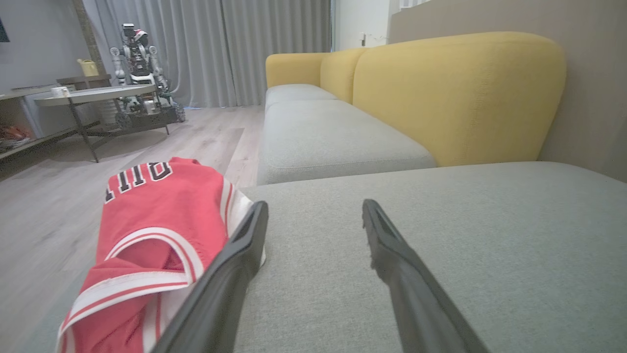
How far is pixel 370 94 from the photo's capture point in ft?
4.45

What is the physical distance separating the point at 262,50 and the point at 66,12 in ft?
7.16

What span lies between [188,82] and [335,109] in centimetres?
314.0

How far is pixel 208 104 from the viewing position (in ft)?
11.82

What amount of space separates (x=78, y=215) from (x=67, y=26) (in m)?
2.69

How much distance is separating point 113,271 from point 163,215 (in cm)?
6.7

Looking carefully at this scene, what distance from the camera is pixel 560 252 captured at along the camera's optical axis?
11.74 inches

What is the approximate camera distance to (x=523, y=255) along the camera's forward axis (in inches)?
11.63

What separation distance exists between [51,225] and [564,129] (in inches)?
79.52

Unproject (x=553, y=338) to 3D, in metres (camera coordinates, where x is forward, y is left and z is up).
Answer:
(0.214, -0.230, -0.146)

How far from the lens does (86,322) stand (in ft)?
0.62

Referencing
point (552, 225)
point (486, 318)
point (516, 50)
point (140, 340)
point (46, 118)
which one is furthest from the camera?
point (46, 118)

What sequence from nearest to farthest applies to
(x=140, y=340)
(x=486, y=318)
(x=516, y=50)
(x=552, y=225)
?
(x=140, y=340), (x=486, y=318), (x=552, y=225), (x=516, y=50)

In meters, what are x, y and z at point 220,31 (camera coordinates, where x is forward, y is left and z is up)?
(3.219, 1.274, 2.140)

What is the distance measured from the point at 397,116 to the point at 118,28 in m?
3.99

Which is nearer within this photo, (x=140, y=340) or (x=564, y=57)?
(x=140, y=340)

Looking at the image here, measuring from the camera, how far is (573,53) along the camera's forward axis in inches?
25.11

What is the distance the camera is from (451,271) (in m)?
0.28

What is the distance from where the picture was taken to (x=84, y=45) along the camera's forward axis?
2582mm

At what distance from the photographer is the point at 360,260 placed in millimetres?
299

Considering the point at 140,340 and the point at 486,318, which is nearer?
the point at 140,340

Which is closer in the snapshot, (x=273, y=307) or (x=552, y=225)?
(x=273, y=307)

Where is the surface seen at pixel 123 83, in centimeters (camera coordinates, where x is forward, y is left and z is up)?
(234.1, 192.3, 104.7)
